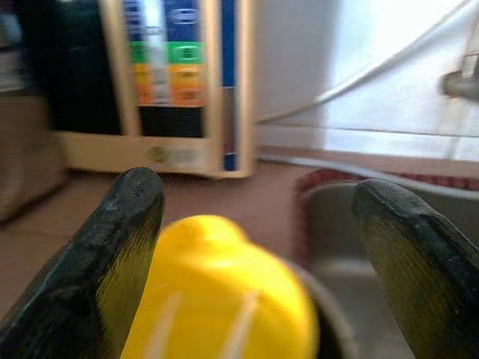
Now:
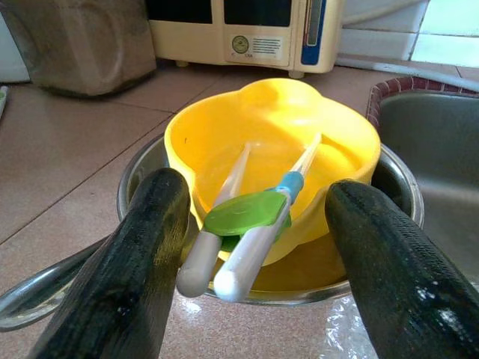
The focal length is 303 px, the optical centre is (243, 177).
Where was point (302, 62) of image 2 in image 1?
[223, 169]
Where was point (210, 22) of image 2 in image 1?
[122, 133]
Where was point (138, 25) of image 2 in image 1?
[41, 142]
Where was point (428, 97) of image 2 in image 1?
[343, 187]
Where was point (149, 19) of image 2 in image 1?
[55, 130]
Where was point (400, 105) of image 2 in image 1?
[320, 197]
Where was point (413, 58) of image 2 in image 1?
[325, 148]
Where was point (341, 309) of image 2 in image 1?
out of view
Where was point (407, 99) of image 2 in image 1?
[325, 191]
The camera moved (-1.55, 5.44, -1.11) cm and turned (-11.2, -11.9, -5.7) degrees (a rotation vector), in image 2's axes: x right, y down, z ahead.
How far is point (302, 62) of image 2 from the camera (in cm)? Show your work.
Match in image 1: (223, 169)
Lens distortion: small
Corrected for the turn = (223, 169) rotated by (11.2, 11.9, 5.7) degrees = (291, 109)
Disparity in y = 109 - 62 = 47 px
Pixels from centre = 109 - 177 = -68 px
Depth = (focal length * move down - pixels from centre * move ahead) / disparity = (303 * 5.44 - (-68) * (-1.11)) / 47 = (1648.32 - 75.48) / 47 = 1572.84 / 47 = 33.5 cm
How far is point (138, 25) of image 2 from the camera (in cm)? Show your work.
Match in image 1: (41, 142)
Lens distortion: small
Corrected for the turn = (41, 142) rotated by (11.2, 11.9, 5.7) degrees = (122, 71)
Disparity in y = 71 - 25 = 46 px
Pixels from centre = 71 - 177 = -106 px
Depth = (focal length * move down - pixels from centre * move ahead) / disparity = (303 * 5.44 - (-106) * (-1.11)) / 46 = (1648.32 - 117.66) / 46 = 1530.66 / 46 = 33.3 cm
